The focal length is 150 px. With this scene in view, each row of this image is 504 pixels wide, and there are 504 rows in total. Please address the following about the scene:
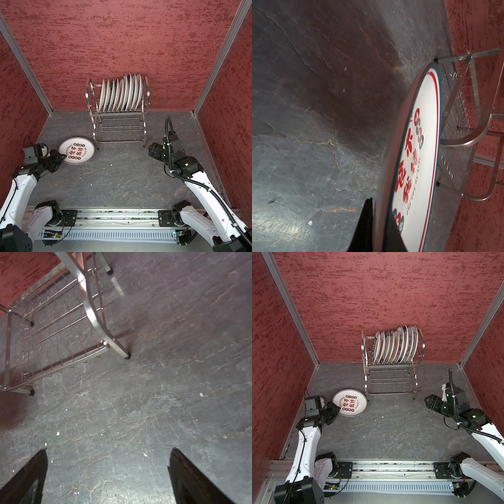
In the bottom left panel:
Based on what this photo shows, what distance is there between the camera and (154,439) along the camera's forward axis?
0.283 meters

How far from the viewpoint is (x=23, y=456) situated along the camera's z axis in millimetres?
384

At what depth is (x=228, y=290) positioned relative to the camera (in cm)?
28.7

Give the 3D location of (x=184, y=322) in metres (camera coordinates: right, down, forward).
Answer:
(0.108, -0.100, 0.303)

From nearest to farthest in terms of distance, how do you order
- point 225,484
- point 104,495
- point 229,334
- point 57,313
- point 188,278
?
point 225,484, point 229,334, point 104,495, point 188,278, point 57,313

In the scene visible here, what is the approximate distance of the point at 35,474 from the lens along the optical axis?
7.6cm

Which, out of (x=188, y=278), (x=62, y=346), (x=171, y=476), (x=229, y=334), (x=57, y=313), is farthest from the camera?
(x=57, y=313)

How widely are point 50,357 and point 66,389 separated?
11.7cm

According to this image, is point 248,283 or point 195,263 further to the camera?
point 195,263

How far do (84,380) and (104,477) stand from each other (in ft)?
0.663

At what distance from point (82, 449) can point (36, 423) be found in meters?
0.170

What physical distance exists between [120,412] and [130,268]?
1.072ft

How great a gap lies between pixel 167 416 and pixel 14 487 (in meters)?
0.254

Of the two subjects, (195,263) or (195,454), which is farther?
(195,263)

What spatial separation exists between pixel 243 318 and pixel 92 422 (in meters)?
0.329

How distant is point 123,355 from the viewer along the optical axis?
12.22 inches

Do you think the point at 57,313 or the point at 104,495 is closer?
the point at 104,495

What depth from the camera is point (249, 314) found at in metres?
0.270

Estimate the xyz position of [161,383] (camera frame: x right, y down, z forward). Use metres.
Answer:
(0.065, 0.010, 0.296)

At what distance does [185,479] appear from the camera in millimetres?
82

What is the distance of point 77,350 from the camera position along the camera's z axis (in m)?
0.384

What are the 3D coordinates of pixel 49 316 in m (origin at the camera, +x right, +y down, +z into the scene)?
(-0.251, -0.187, 0.451)

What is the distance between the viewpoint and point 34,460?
7.7 cm
